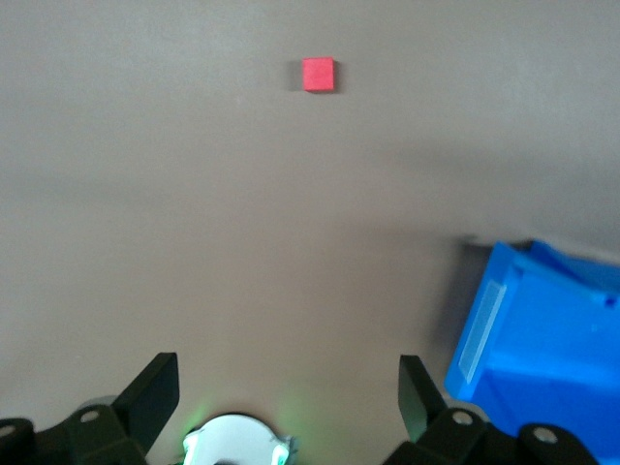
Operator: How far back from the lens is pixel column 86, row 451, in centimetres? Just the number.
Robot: 8.6
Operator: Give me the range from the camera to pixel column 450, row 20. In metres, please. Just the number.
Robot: 0.427
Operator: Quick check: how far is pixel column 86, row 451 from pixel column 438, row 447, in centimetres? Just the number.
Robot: 8.2
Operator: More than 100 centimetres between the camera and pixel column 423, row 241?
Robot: no
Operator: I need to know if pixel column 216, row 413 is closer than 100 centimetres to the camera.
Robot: yes
